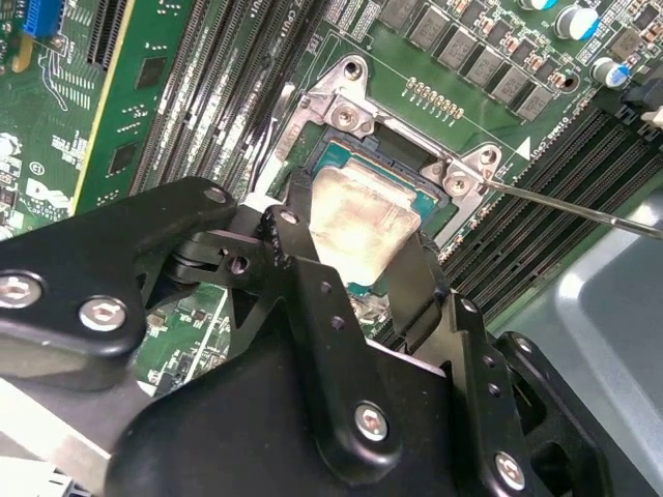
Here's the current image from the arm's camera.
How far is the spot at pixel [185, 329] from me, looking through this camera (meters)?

0.196 m

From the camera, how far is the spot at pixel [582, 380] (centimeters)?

14.7 cm

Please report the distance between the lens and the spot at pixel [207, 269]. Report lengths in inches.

4.1 in

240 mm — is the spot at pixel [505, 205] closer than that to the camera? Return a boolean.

true

